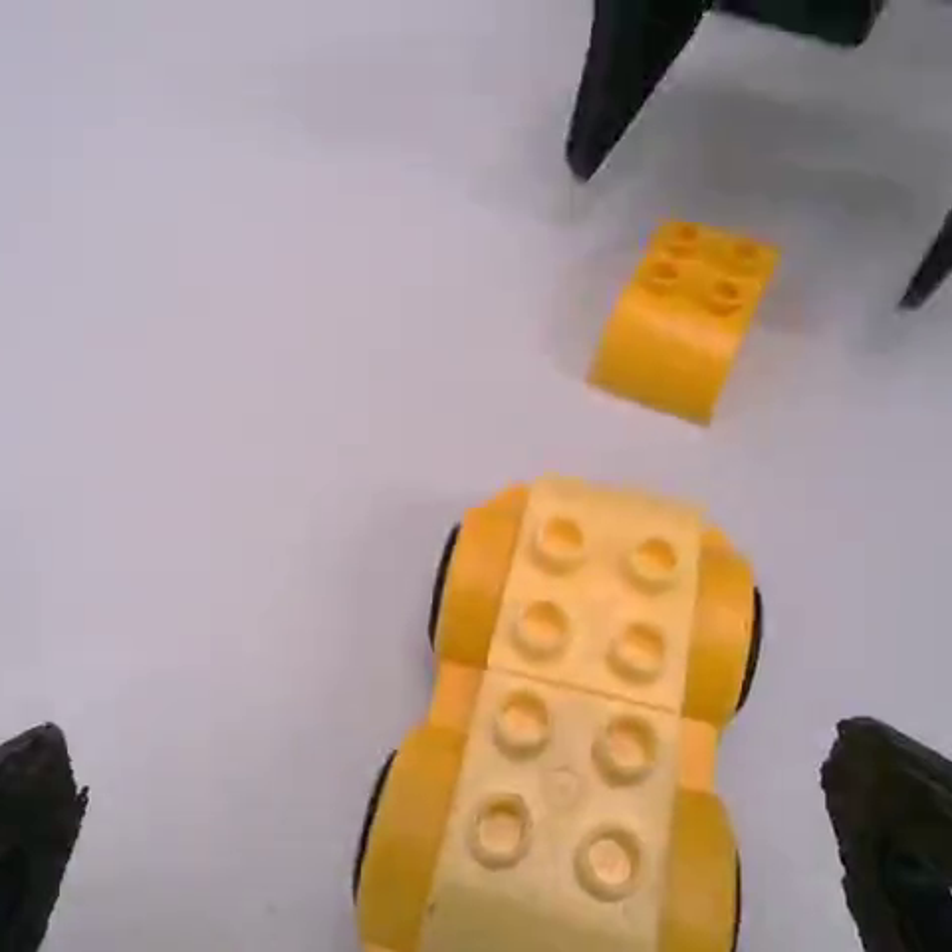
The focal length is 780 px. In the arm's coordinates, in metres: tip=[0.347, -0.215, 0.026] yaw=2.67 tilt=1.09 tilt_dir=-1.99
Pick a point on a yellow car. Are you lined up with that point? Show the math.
Yellow car: pixel (572, 732)
Where the gripper would land, going straight down: (470, 813)
Error right in the picture ~ 0.016 m
Error up in the picture ~ 0.012 m
Picture right, in the arm's axes = (cos(yaw), sin(yaw)) = (cos(2.67), sin(2.67)) = (-0.891, 0.454)
Picture up, in the arm's axes = (-sin(yaw), cos(yaw)) = (-0.454, -0.891)
Move = error right * picture right + error up * picture up = 0.016 * (-0.891, 0.454) + 0.012 * (-0.454, -0.891) = (-0.020, -0.003) m
Target = tip + move = (0.347, -0.215) + (-0.020, -0.003) = (0.327, -0.218) m
Length of the move = sqrt((-0.020)**2 + (-0.003)**2) = 0.02022 m
Lined up (within 0.02 m)? 0.02022 >= 0.02, so no
